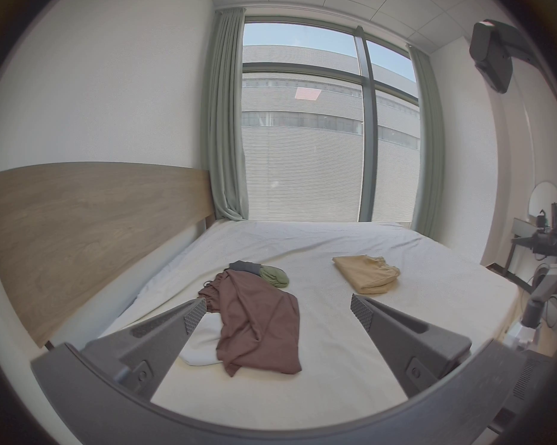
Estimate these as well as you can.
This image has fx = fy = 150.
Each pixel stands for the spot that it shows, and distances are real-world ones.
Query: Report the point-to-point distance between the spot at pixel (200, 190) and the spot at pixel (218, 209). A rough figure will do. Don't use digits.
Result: twenty-seven centimetres
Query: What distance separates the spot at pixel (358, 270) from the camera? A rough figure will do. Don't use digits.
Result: sixty centimetres
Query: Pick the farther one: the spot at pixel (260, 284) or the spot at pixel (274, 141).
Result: the spot at pixel (274, 141)
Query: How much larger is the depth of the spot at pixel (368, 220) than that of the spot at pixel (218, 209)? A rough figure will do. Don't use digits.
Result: twenty-four centimetres
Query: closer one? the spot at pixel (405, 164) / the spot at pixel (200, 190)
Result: the spot at pixel (200, 190)
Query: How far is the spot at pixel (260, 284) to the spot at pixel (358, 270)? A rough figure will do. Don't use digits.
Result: forty-one centimetres
